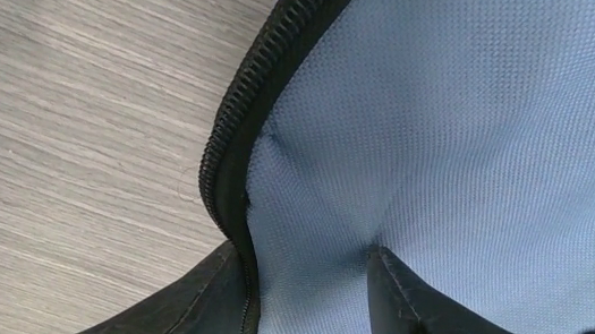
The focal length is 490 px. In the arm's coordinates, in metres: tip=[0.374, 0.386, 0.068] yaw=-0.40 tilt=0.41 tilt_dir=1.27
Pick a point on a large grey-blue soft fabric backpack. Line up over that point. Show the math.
Large grey-blue soft fabric backpack: pixel (507, 110)
Spot straight below the gripper: (304, 253)
Offset right in the picture ~ 0.050 m
Offset up in the picture ~ 0.048 m
Picture right, in the arm's axes = (cos(yaw), sin(yaw)) = (cos(-0.40), sin(-0.40)) = (0.921, -0.389)
Picture up, in the arm's axes = (-sin(yaw), cos(yaw)) = (0.389, 0.921)
Move = offset right * picture right + offset up * picture up = 0.050 * (0.921, -0.389) + 0.048 * (0.389, 0.921) = (0.065, 0.025) m
Target = tip + move = (0.374, 0.386) + (0.065, 0.025) = (0.439, 0.411) m
Length of the move = sqrt(0.065**2 + 0.025**2) = 0.070 m
Lined up to begin with (within 0.02 m)? 0.070 >= 0.02, so no
